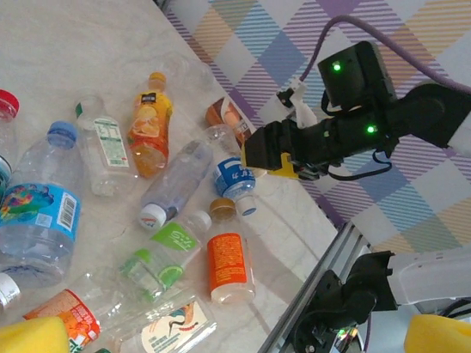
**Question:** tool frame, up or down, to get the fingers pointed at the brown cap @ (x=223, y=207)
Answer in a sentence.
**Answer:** In the gripper frame, pointing straight at the brown cap @ (x=223, y=207) requires the gripper to move down.

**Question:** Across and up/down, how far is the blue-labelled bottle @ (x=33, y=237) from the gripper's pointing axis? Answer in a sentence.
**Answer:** In the gripper frame, pointing the fingers straight at the blue-labelled bottle @ (x=33, y=237) calls for a shift of 180mm to the left and 84mm down.

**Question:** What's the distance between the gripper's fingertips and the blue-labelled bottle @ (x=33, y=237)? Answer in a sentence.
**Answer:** Distance from the claw tips to the blue-labelled bottle @ (x=33, y=237) is estimated at 275mm.

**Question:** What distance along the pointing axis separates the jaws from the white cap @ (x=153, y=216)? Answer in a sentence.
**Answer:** For the fingertips to be even with the white cap @ (x=153, y=216), the arm must advance 304mm.

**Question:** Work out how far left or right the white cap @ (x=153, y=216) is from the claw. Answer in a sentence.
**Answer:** The sideways correction needed to align the end effector with the white cap @ (x=153, y=216) is 99mm to the left.

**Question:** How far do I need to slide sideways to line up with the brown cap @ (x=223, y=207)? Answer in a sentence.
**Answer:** The side-to-side move that centers the gripper on the brown cap @ (x=223, y=207) is 14mm to the left.

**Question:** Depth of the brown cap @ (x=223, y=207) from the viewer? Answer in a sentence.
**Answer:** The z-distance from the camera to the brown cap @ (x=223, y=207) is 509mm.

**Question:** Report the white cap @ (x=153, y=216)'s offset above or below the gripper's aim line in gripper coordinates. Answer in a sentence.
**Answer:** In the end effector's frame, the vertical correction needed to align with the white cap @ (x=153, y=216) is 122mm down.

